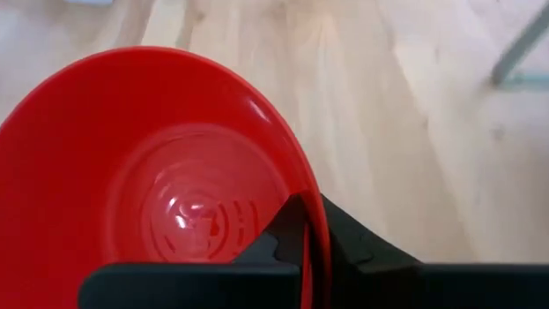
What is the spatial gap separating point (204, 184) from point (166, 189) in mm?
18

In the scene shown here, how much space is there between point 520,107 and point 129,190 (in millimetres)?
275

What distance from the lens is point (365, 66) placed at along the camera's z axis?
245 mm

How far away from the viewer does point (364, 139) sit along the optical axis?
0.674ft

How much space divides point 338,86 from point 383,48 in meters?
0.067

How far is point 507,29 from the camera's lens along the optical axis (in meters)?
0.266

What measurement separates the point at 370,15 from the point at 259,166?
0.236 m

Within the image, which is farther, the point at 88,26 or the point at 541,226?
the point at 88,26

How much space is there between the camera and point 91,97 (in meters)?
0.111

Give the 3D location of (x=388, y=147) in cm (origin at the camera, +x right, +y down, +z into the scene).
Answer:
(8.0, -0.5, 20.1)

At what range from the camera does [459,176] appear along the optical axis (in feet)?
0.616

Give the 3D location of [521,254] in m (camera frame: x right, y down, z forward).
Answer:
(0.140, 0.057, 0.160)

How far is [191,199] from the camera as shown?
13.1cm

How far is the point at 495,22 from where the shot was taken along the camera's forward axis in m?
0.272

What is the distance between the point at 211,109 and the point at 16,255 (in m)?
0.089

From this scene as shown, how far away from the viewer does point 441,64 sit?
0.245 m

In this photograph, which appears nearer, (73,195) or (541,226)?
(73,195)

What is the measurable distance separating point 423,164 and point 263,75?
0.141 metres

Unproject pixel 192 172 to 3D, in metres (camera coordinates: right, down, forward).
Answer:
(-0.038, 0.008, 0.131)

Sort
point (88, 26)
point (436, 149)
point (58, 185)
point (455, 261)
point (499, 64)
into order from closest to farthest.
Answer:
point (58, 185) → point (455, 261) → point (436, 149) → point (499, 64) → point (88, 26)

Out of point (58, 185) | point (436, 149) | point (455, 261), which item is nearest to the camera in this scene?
point (58, 185)

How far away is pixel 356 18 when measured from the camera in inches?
11.05

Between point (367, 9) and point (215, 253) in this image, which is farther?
point (367, 9)
